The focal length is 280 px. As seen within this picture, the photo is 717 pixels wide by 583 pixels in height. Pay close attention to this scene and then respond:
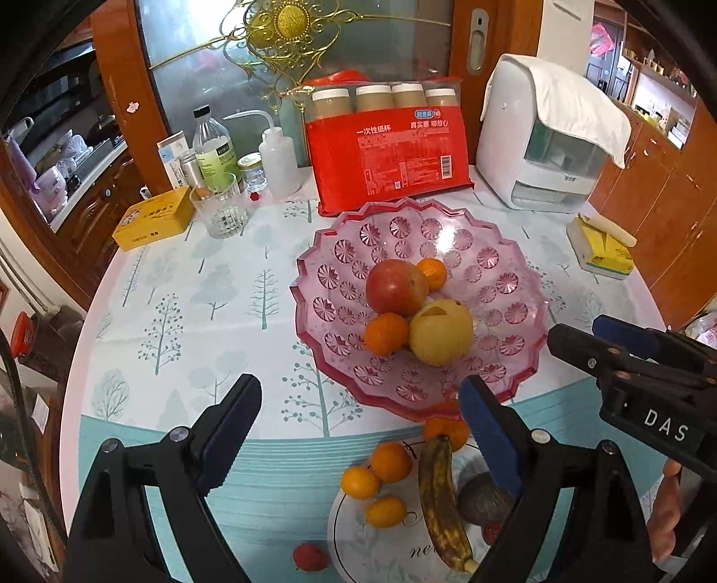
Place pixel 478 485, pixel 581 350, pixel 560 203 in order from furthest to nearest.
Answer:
pixel 560 203
pixel 478 485
pixel 581 350

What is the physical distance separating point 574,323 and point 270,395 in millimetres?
422

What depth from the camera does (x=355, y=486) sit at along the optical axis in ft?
0.672

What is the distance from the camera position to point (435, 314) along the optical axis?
0.264 m

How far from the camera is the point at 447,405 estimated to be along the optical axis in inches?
8.28

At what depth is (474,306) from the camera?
320 mm

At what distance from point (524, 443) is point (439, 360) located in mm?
191

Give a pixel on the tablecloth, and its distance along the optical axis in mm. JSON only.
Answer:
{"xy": [179, 314], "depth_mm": 335}

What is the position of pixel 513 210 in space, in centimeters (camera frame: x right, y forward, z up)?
(30.1, 44.7, 18.1)

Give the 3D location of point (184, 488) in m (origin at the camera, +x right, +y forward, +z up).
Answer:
(-0.044, 0.048, -0.047)

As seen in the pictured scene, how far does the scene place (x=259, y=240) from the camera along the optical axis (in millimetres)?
408

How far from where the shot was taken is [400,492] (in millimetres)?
221

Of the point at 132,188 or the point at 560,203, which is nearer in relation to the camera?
the point at 560,203

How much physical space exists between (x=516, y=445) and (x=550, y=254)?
0.446m

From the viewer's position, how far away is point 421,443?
24.8cm

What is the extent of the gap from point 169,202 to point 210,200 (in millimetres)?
162

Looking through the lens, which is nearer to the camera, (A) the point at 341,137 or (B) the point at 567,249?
(A) the point at 341,137

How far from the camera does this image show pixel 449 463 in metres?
0.196
